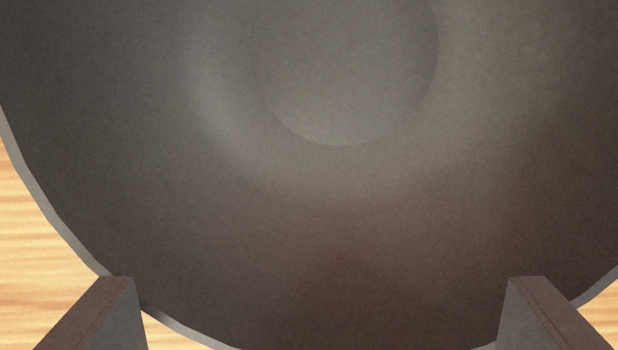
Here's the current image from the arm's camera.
dist the spot at (295, 77) to the bowl at pixel (324, 154): 1.1 in
the bowl at pixel (324, 154) camera distance: 5.8 in
the spot at (279, 117) distance to camera: 5.7 in
farther from lens, the spot at (588, 181) or the spot at (295, 77): the spot at (295, 77)
the spot at (294, 2) distance from viewpoint: 5.2 in
the spot at (114, 3) z-depth: 4.3 in
camera-to-spot at (200, 307) distance: 4.3 in
estimated depth of the spot at (499, 239): 4.8 in
